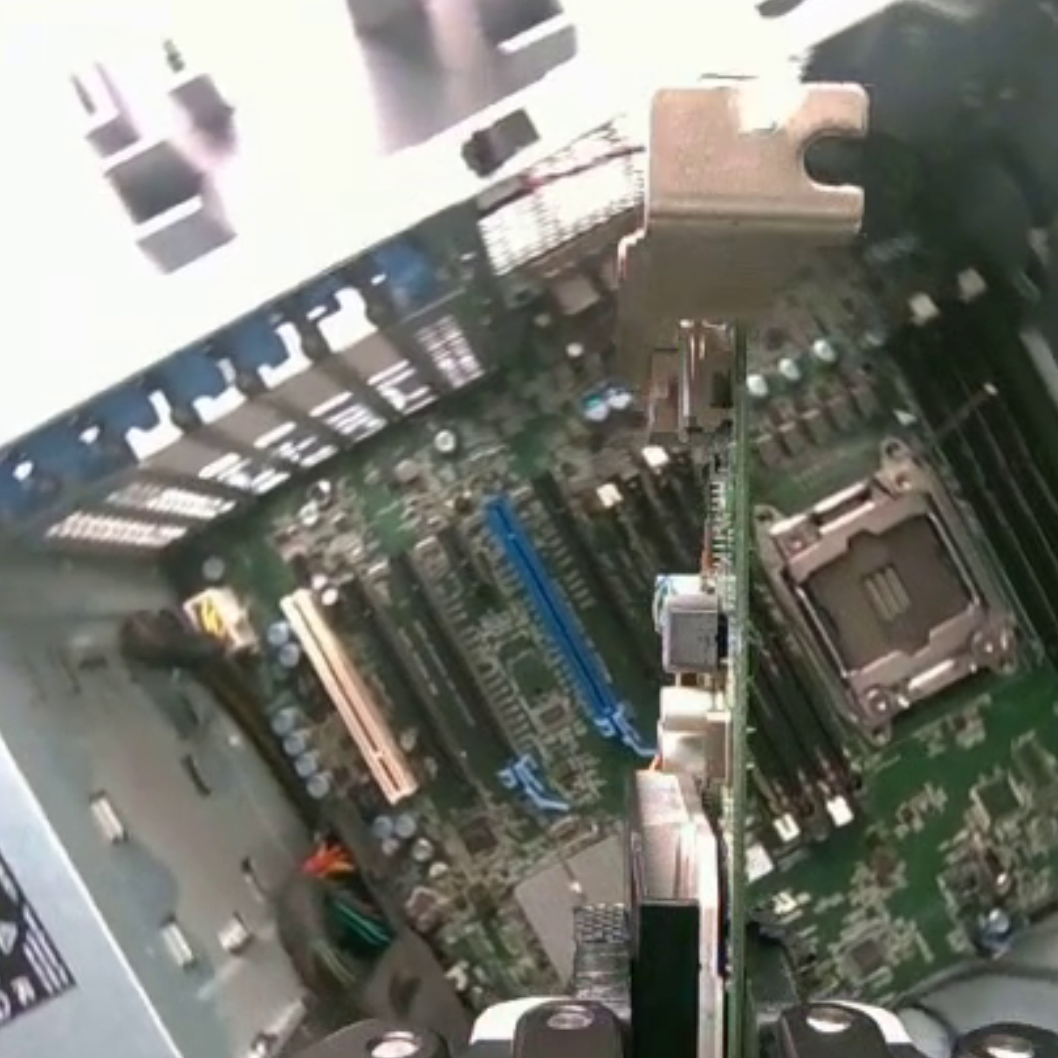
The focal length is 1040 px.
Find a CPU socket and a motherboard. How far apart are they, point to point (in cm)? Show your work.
CPU socket: pixel (886, 582), depth ≈ 39.5 cm
Motherboard: pixel (985, 734), depth ≈ 39.9 cm
Offset in the image plane ≈ 7.1 cm
Depth offset = 39.9 - 39.5 = 0.4 cm
Total distance = √(offset in the image plane² + depth offset²) = √(7.1² + 0.4²) = 7.1 cm
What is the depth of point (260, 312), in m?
0.268
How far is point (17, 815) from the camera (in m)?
0.246
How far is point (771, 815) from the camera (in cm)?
39.3
